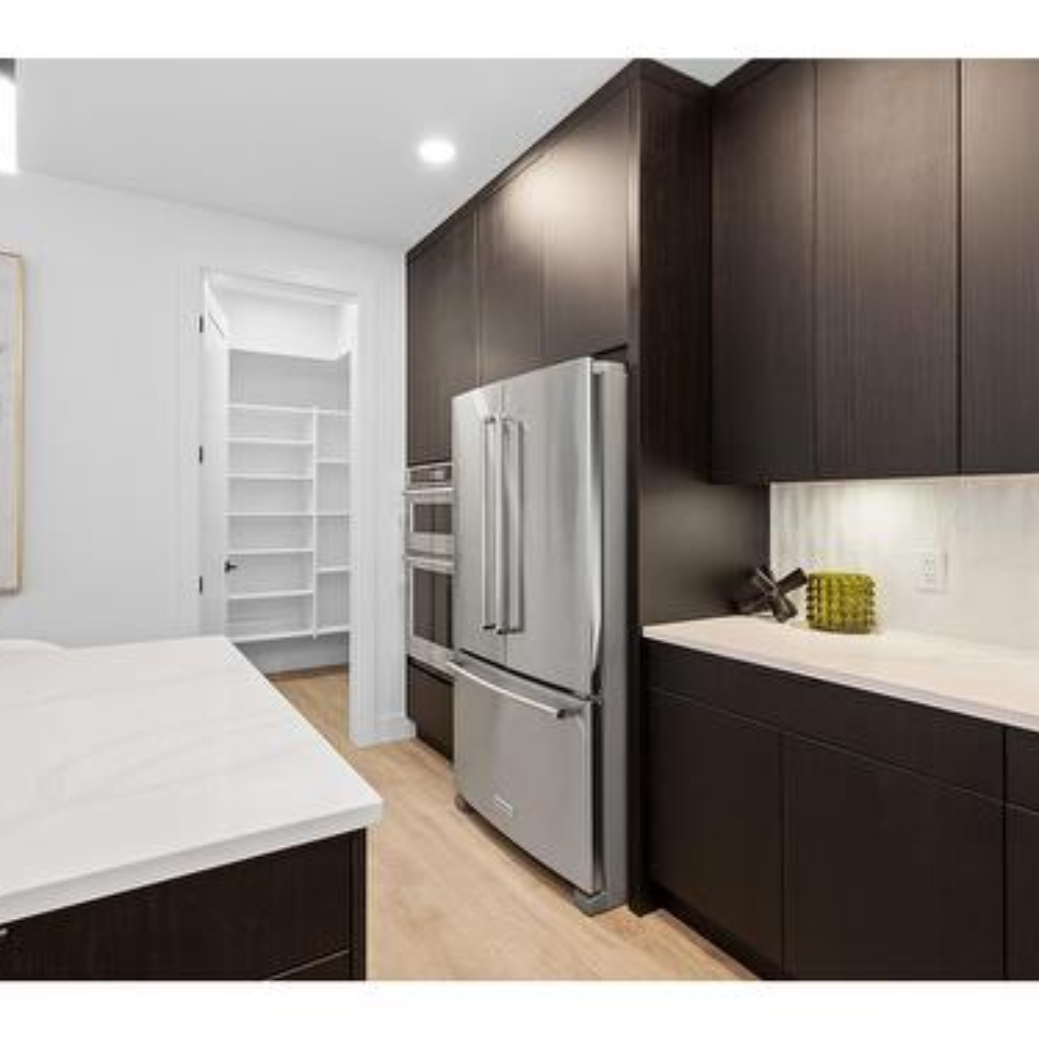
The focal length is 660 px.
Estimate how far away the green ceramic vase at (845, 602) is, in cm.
190.5
